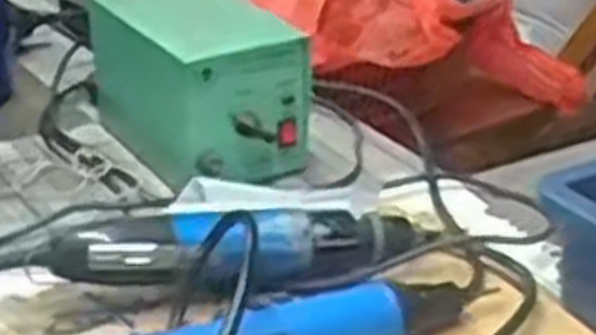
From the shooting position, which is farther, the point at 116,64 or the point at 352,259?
the point at 116,64

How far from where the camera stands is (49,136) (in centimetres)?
83.7

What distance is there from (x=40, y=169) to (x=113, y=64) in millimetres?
89

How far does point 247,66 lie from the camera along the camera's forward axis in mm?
744

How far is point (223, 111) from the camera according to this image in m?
0.746

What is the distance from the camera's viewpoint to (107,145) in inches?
32.34

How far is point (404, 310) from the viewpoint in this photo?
2.001 feet

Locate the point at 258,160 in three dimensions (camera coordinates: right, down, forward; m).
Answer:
(-0.026, -0.005, 0.768)

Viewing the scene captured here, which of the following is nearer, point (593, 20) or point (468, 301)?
point (468, 301)

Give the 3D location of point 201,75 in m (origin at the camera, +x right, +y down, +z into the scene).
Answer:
(-0.059, -0.057, 0.733)

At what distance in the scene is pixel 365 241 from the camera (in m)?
0.685

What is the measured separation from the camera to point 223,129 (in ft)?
2.461

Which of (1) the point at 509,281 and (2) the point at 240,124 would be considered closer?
(1) the point at 509,281

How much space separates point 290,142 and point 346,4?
29.0cm

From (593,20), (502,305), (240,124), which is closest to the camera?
(502,305)

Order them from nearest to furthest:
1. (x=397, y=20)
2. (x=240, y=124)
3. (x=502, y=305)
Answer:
(x=502, y=305), (x=240, y=124), (x=397, y=20)

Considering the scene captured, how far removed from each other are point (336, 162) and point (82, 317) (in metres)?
0.254

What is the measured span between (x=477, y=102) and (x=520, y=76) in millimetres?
57

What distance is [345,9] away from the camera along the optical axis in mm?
1038

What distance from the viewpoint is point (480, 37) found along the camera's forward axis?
1.150m

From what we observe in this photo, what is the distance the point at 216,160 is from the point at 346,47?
9.89 inches

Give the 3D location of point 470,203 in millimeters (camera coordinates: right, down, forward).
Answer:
(111, 23, 765)

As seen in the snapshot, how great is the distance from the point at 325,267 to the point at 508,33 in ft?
1.775
